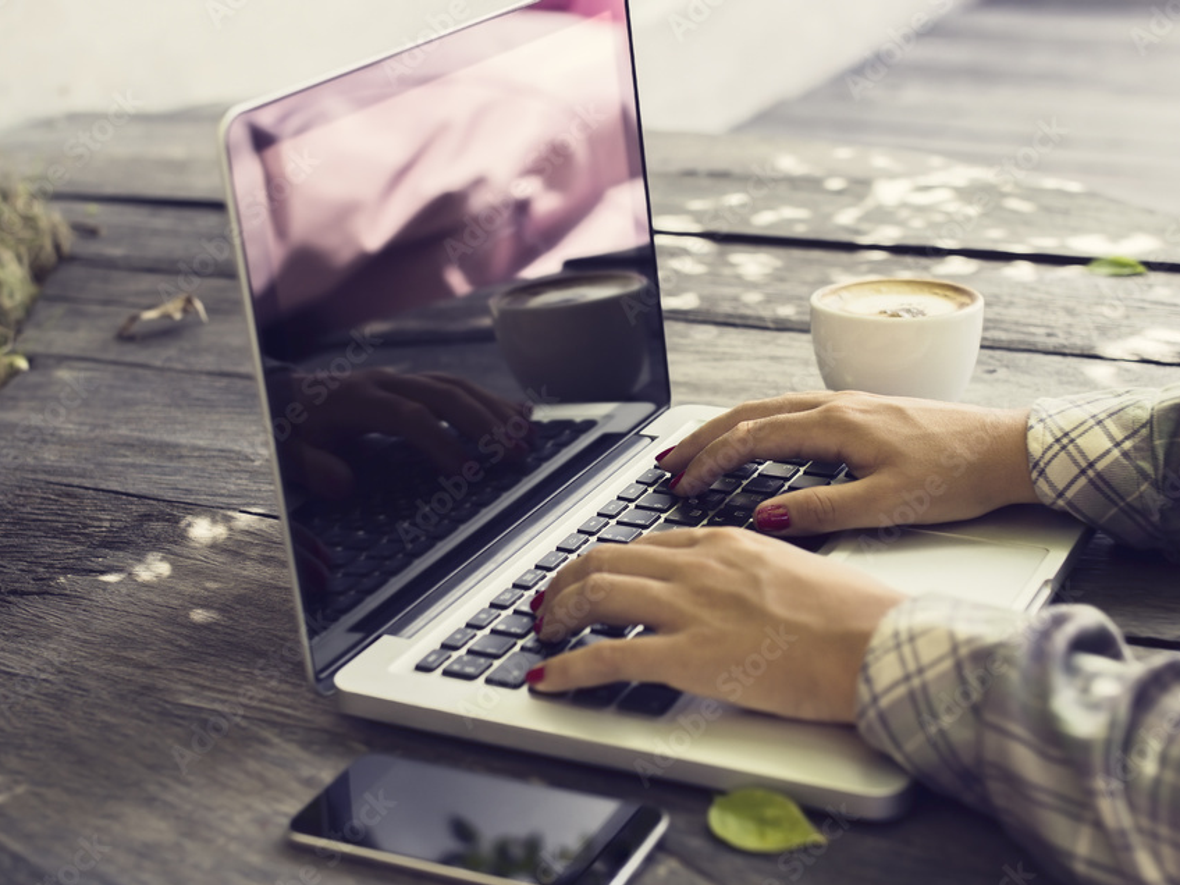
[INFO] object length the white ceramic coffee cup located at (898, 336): 3.4 in.
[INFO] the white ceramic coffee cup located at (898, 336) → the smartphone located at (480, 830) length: 15.4 in.
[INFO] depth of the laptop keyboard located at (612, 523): 35.0 in.
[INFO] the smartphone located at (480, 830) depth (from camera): 27.6 in.
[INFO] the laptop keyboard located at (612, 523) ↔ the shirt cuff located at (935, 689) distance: 9.0 in.
